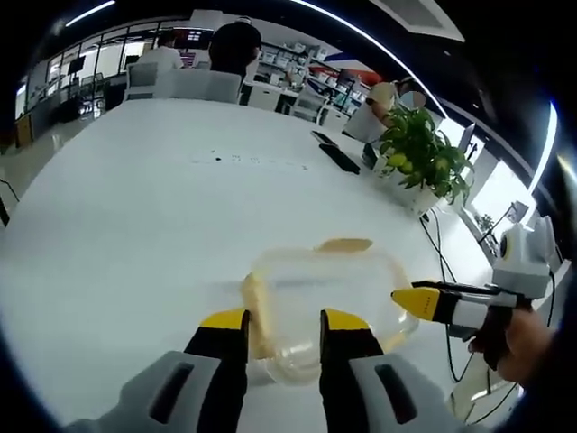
camera distance: the spot at <261, 61> less than the white desk at <162, 216>? (yes/no)
Answer:
no
Check which of the spot at <428, 211> and the spot at <343, 202> is farther from the camera.
Answer:
the spot at <428, 211>
Which one is more in the foreground, the spot at <140, 257> or the spot at <375, 85>?
Answer:
the spot at <140, 257>
